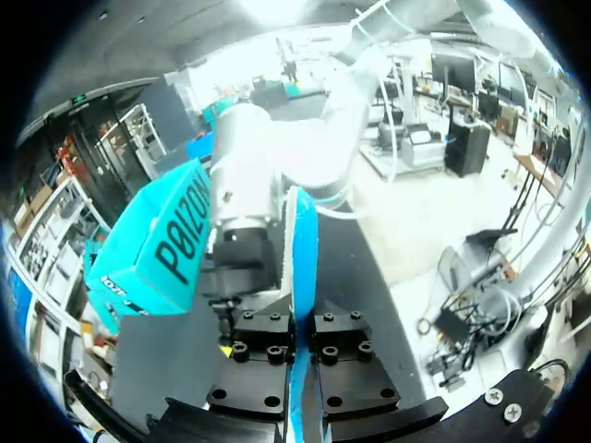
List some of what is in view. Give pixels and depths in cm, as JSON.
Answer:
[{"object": "blue insole", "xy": [303, 250], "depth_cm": 9.2}]

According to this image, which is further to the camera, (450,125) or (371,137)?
(371,137)

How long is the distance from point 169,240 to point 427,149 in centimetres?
200.2

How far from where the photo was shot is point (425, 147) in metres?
1.447

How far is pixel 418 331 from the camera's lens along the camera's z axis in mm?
704

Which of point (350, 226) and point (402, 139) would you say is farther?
point (402, 139)

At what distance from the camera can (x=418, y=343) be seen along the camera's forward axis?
26.03 inches

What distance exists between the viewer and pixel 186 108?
1435 millimetres

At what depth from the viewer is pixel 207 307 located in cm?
31.8

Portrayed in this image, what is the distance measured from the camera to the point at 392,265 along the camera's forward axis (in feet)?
3.522

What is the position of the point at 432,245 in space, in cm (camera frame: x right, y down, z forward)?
(88.7, 12.3, 109.6)

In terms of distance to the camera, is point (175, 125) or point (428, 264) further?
point (175, 125)

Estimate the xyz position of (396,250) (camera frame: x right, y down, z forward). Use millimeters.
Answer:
(614, 153, 1141)

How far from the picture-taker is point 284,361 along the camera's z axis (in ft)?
0.217

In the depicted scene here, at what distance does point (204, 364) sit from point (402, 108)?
2217 mm

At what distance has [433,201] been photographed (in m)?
1.365

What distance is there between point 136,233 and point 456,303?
1372 mm
